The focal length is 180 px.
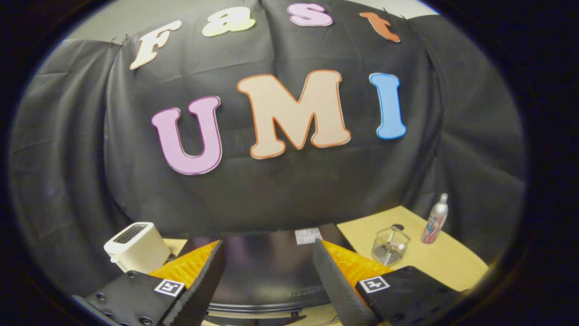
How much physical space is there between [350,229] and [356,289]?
0.587 m

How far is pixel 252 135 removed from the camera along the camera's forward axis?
1.814 feet

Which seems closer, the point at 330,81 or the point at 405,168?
the point at 330,81

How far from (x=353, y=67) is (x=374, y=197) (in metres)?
0.581

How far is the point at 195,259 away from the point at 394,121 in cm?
74.2

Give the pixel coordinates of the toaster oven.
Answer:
(268, 274)

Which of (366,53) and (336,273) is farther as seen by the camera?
(366,53)

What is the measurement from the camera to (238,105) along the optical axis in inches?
20.75

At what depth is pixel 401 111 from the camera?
23.06 inches

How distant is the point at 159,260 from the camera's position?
356 mm

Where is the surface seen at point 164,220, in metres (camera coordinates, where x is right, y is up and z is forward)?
(-0.542, -0.282, 0.594)

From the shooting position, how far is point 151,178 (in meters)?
0.557

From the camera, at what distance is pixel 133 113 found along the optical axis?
0.493 metres

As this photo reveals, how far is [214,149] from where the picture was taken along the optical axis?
0.555 m

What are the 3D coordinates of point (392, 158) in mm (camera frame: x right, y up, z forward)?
(416, 27, 628)

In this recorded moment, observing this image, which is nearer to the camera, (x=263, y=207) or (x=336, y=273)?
(x=336, y=273)

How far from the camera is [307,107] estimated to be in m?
0.540

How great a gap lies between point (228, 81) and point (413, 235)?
33.46 inches
